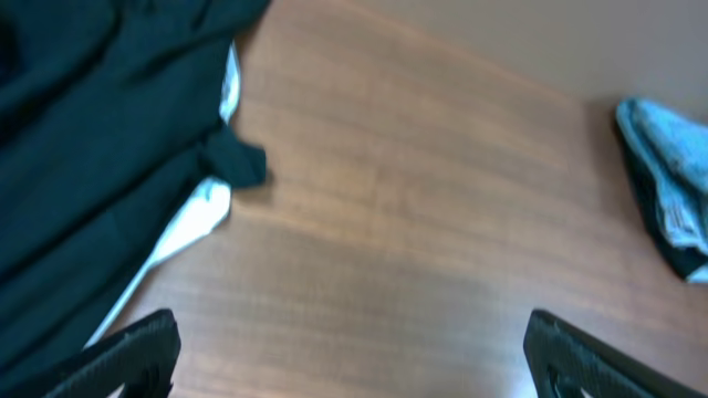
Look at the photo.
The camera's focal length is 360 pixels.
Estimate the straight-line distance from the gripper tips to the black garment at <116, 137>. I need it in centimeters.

It measures 27.0 cm.

